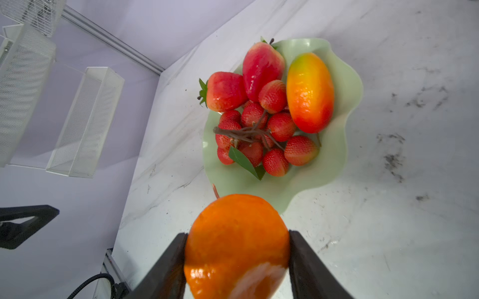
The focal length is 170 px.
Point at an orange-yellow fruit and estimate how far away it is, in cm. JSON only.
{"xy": [237, 248], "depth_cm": 7.4}
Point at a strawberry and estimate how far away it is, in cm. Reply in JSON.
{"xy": [301, 151], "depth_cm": 19.9}
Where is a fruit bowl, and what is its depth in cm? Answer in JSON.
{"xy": [232, 179], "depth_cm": 25.1}
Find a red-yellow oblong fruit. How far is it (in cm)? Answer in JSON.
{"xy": [310, 88], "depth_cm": 16.6}
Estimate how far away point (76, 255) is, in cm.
57.8
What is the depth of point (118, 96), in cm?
57.1
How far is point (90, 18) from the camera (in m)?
0.596
